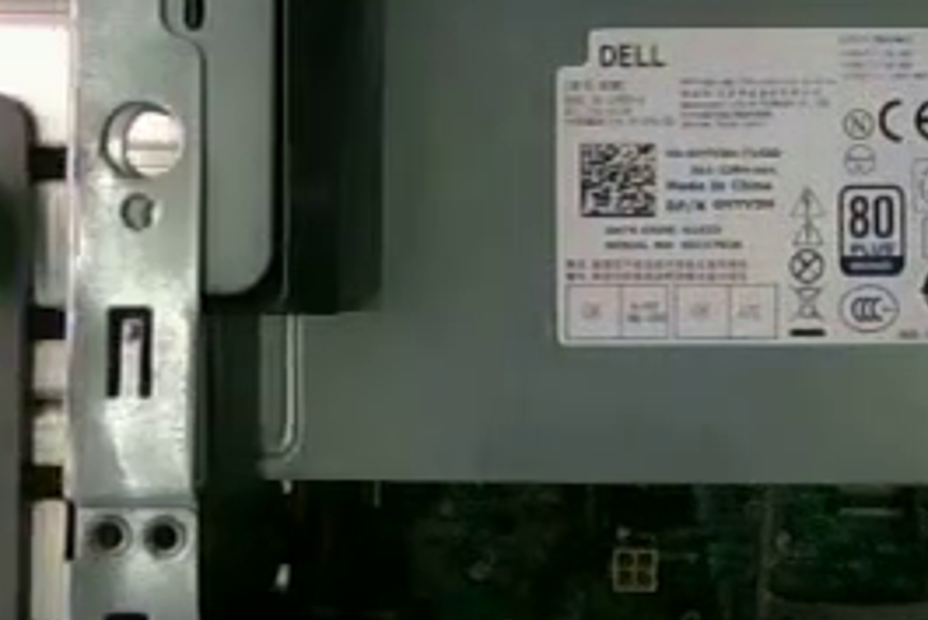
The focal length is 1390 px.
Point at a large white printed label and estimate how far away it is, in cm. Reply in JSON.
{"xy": [765, 183], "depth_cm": 18.6}
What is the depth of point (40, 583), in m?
0.342
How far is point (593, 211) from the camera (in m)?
0.186
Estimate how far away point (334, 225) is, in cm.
17.7
